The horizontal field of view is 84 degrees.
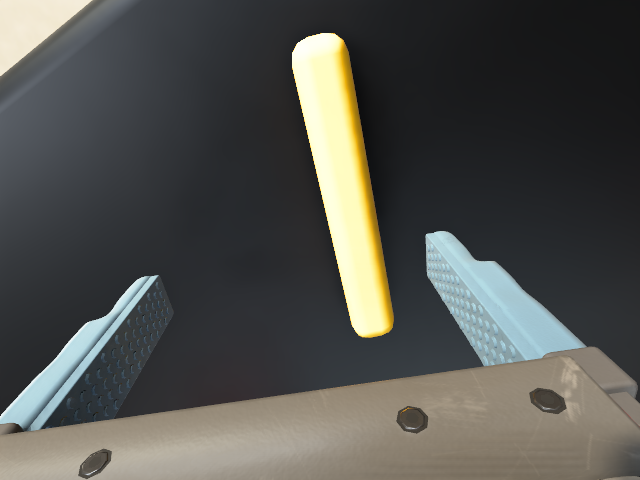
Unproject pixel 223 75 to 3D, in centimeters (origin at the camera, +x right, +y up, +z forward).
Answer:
(-4.0, 6.9, 14.9)

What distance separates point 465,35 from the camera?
14.6 centimetres

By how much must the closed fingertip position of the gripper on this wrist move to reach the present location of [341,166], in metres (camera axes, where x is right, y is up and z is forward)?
(0.019, 0.044, -0.008)

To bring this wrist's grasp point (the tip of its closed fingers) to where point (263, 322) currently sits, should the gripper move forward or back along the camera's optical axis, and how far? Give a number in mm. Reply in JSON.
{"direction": "forward", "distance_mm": 48}

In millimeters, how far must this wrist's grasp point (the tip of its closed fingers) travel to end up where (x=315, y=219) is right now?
36

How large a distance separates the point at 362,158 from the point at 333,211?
0.025 metres

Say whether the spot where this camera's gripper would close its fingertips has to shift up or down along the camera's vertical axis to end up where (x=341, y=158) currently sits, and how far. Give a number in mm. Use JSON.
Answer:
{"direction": "up", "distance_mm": 47}

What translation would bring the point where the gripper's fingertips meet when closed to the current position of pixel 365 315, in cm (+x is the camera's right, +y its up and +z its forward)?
(3.3, -2.2, 2.2)

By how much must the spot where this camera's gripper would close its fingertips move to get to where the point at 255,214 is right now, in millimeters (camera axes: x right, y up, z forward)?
(-21, 27, 22)

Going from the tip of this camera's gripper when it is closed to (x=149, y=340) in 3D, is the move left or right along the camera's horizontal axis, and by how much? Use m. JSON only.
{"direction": "left", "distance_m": 0.053}

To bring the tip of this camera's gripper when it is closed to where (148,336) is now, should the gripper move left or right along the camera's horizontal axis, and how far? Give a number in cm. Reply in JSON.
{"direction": "left", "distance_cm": 5.4}

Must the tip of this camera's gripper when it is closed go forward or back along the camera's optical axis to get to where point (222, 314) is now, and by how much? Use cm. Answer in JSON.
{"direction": "forward", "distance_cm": 4.4}

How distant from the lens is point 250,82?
150 mm

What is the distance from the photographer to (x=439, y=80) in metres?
0.153

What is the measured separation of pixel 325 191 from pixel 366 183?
0.018 m

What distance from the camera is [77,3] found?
0.884m

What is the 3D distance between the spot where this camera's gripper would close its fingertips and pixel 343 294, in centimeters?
5.0

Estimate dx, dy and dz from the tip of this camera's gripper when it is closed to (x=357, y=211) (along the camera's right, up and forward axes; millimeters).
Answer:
(26, 27, 0)

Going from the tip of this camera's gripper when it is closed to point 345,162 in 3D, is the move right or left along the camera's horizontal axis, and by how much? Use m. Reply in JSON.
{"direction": "right", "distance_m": 0.021}

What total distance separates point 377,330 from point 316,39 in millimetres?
130
